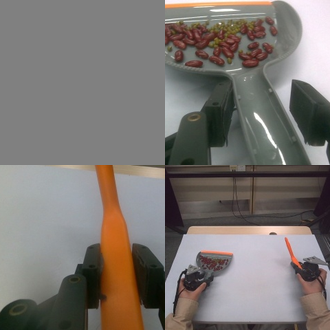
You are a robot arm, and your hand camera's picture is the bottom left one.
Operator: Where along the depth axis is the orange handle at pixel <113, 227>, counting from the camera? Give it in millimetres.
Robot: 120 mm.
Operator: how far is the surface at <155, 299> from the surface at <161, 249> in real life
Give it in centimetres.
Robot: Somewhere around 12.3 cm.
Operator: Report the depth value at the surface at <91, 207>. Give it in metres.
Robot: Its depth is about 0.244 m.
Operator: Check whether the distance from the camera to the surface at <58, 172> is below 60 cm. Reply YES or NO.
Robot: YES
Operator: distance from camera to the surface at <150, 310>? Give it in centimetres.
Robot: Maybe 13.1 cm.
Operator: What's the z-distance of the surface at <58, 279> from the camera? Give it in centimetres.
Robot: The surface at <58, 279> sits about 16.8 cm away.
